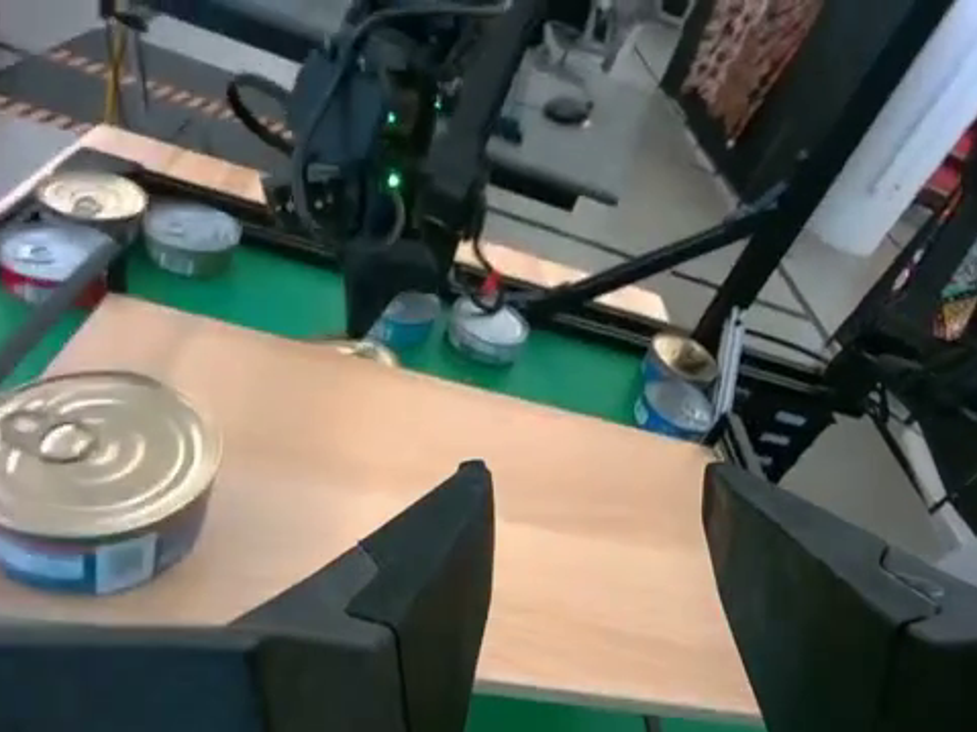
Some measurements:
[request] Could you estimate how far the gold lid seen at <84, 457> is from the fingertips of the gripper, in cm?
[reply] I estimate 23.2 cm.
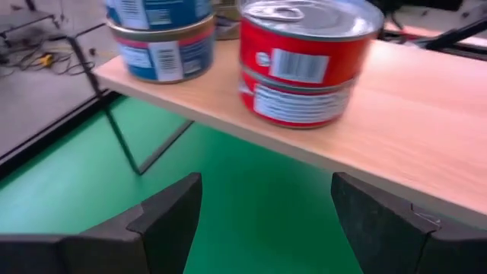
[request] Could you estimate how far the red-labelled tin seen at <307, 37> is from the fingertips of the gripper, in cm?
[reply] I estimate 7.6 cm.
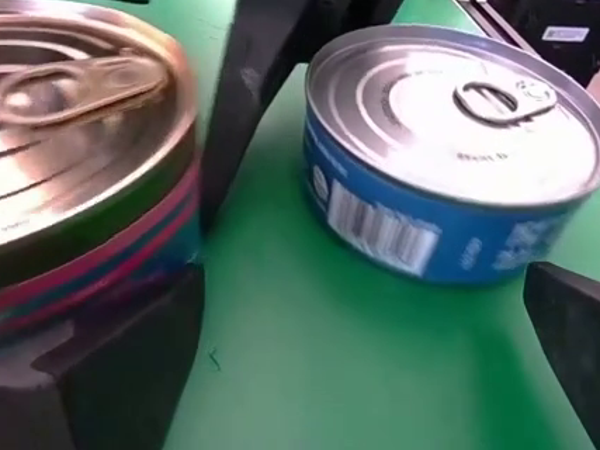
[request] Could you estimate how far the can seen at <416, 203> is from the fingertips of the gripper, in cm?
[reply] I estimate 2.4 cm.
